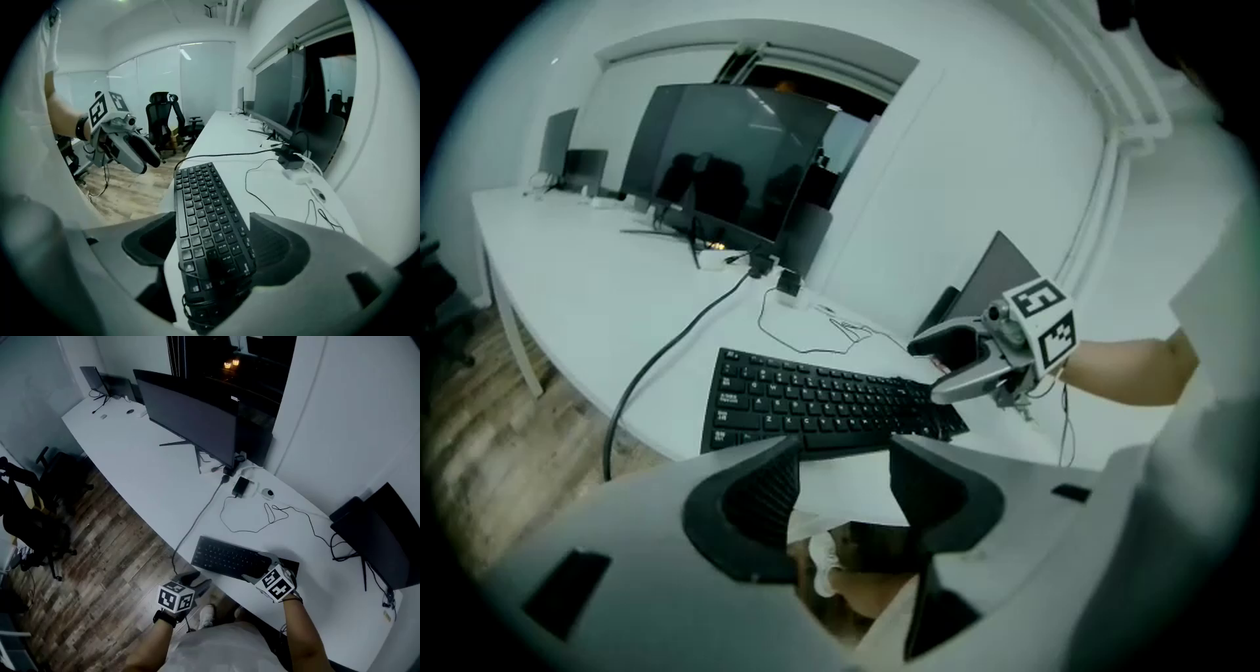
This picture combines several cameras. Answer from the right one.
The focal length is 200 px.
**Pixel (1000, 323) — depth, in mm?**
It's about 196 millimetres away.

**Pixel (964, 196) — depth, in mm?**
It's about 585 millimetres away.

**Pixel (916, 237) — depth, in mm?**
It's about 666 millimetres away.

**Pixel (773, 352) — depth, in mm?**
It's about 308 millimetres away.

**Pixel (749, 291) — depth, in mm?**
It's about 429 millimetres away.

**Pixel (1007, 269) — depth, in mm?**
It's about 490 millimetres away.

